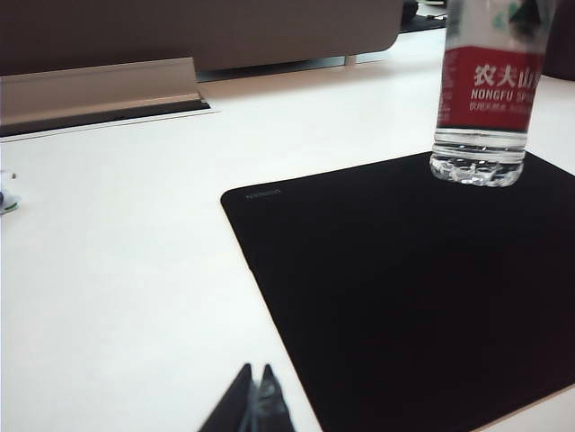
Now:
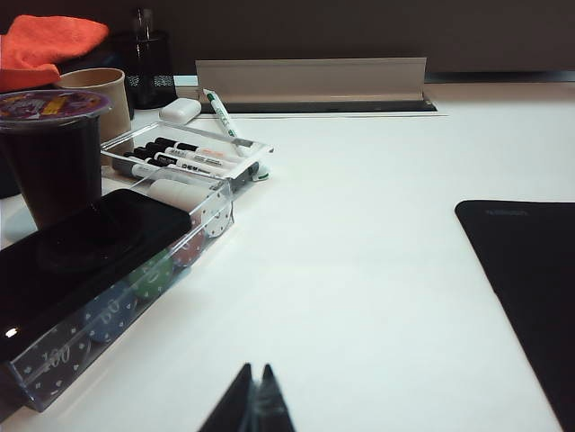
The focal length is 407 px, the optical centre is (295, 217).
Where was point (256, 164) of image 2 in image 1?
[1, 194]
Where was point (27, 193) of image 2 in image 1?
out of view
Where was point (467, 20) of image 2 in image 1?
[223, 18]
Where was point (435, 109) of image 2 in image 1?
[209, 106]
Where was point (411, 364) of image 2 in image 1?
[166, 364]
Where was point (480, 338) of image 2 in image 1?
[233, 317]
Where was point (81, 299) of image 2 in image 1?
out of view
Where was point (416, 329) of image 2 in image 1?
[174, 327]
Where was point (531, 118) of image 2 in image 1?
[293, 104]
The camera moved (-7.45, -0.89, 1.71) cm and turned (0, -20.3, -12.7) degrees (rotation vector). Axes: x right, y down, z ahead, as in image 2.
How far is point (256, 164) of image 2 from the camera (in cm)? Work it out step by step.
Same point in image 1: (1, 194)
Lens distortion: small
Corrected for the turn = (1, 194) rotated by (0, 20.3, 12.7) degrees = (191, 158)
Disparity in x = 191 − 256 = -65 px
Pixels from centre = 191 − 295 = -104 px
Depth = (focal length × move right − pixels from centre × move ahead) ÷ disparity = (407 × (-7.45) − (-104) × 1.71) ÷ (-65) = (-3032.15 − (-177.84)) ÷ (-65) = -2854.31 ÷ (-65) = 43.9 cm
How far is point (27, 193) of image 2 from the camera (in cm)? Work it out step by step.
Same point in image 1: out of view, so can't triangulate
Estimated depth ≈ 30.5 cm
